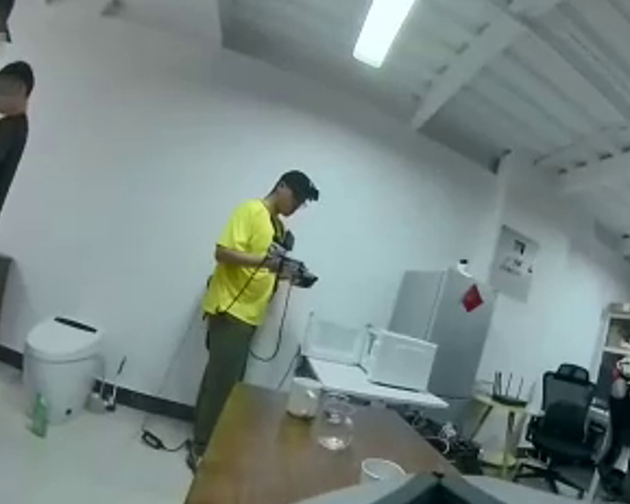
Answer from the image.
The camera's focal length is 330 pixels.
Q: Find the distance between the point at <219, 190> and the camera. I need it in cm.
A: 248.5 centimeters
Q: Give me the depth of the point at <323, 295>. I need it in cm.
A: 245.1 centimeters
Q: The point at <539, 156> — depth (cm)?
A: 255.8 centimeters
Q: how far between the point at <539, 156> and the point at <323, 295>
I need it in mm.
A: 2343 millimeters
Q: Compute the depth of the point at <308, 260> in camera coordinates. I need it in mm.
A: 2475 millimeters
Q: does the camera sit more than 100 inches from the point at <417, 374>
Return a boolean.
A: False
